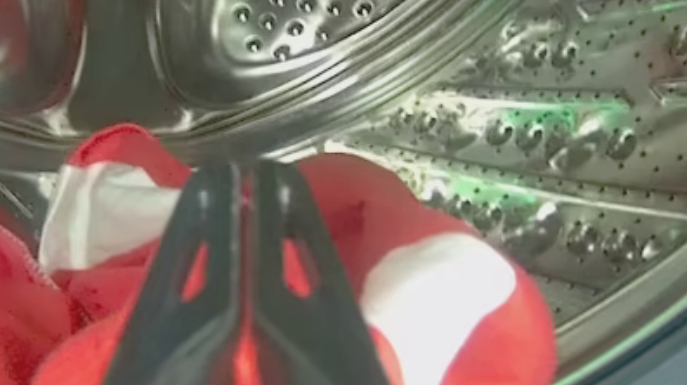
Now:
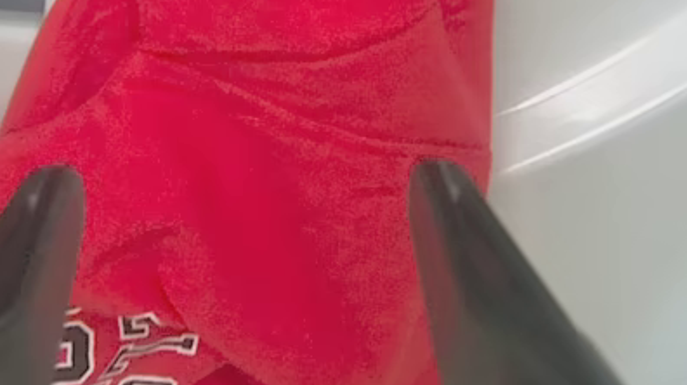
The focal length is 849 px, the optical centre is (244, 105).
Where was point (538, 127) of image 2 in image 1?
out of view
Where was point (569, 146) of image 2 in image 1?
out of view
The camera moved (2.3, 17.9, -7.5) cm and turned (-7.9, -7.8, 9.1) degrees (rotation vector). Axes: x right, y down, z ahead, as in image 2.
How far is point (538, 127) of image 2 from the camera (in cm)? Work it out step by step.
Same point in image 1: out of view, so can't triangulate
Depth ≈ 26.8 cm
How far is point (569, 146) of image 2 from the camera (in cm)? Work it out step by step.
Same point in image 1: out of view, so can't triangulate
Depth ≈ 26.6 cm
